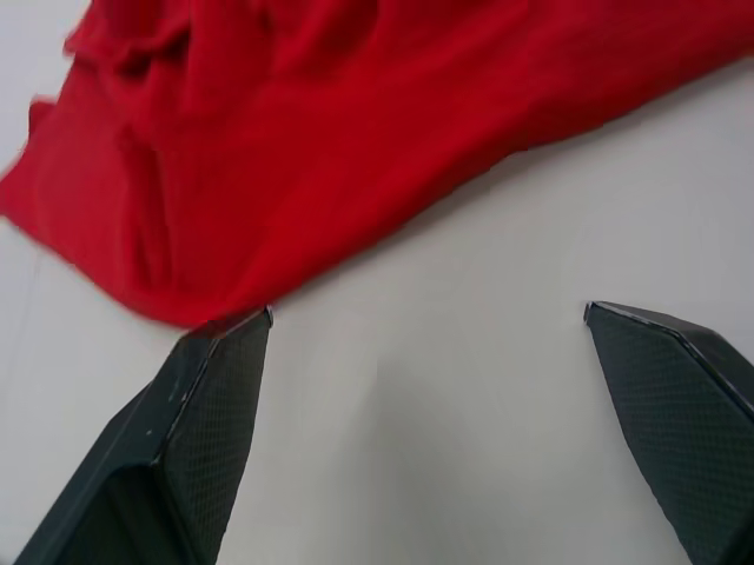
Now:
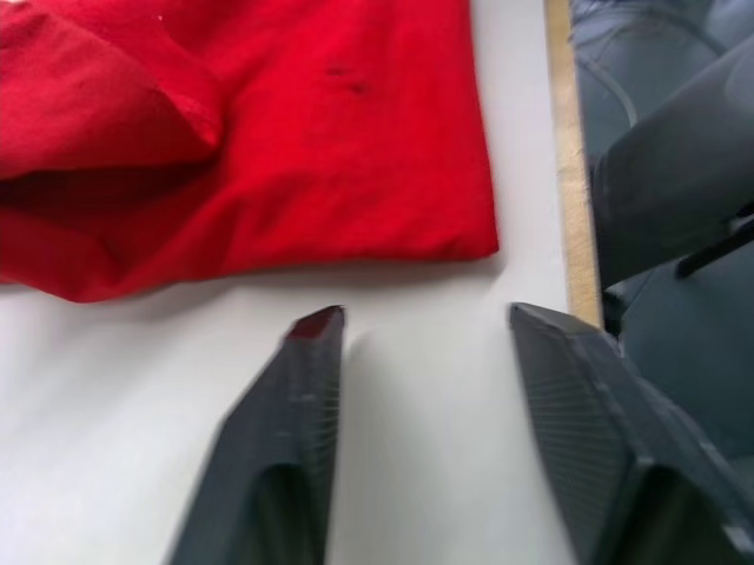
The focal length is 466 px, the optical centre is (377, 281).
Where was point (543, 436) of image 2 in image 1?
on the gripper
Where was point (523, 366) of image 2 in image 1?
on the gripper
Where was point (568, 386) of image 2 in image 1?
on the gripper
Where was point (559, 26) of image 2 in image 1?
out of view
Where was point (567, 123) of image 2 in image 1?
out of view
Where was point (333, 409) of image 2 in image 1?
on the gripper
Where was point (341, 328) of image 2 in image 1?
on the gripper
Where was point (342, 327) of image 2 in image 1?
on the gripper
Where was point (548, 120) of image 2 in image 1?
out of view
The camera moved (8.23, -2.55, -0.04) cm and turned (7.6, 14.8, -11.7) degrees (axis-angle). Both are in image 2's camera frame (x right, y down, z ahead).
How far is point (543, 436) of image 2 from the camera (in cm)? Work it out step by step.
In image 1: it moves with the camera, so can't triangulate
Depth ≈ 8.0 cm
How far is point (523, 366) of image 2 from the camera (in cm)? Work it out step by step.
In image 1: it moves with the camera, so can't triangulate
Depth ≈ 8.4 cm
